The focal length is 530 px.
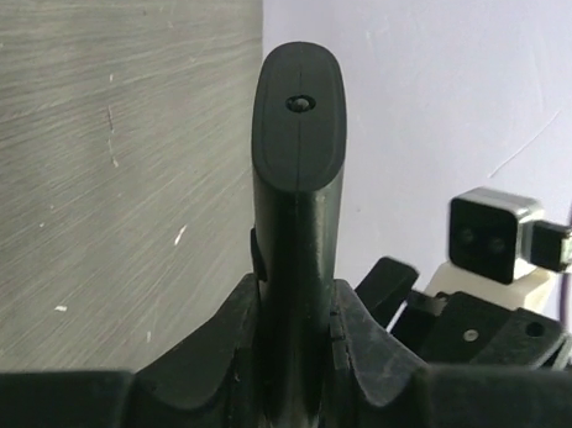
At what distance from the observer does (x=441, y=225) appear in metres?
0.74

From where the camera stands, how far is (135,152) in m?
0.36

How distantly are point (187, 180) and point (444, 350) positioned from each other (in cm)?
28.0

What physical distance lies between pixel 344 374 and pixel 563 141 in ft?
2.29

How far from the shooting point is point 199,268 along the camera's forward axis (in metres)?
0.51

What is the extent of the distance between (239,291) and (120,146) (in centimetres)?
24.6

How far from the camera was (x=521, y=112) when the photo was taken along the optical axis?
2.188ft

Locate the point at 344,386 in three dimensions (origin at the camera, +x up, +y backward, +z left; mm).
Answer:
(-23, -69, -8)

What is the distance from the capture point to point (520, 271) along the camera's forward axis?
10.66 inches

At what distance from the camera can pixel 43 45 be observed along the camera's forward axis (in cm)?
26.0

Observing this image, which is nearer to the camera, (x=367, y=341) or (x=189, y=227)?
(x=367, y=341)

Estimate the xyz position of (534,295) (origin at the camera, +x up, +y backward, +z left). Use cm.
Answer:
(-4.2, -26.8, -12.7)

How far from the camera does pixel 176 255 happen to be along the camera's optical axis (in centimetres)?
44.9

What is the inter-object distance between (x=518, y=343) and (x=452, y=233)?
80 mm

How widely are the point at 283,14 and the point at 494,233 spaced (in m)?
0.49

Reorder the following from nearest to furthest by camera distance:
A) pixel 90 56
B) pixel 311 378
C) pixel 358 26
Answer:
pixel 311 378 → pixel 90 56 → pixel 358 26

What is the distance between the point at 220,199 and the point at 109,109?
24.1 cm

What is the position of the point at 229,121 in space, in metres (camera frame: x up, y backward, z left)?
(0.096, -0.558, 0.059)

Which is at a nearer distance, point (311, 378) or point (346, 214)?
point (311, 378)

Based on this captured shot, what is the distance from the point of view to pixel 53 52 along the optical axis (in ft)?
0.88

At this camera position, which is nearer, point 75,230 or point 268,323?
point 268,323

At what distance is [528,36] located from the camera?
2.082 ft

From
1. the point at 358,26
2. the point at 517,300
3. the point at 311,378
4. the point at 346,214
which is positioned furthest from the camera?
the point at 346,214
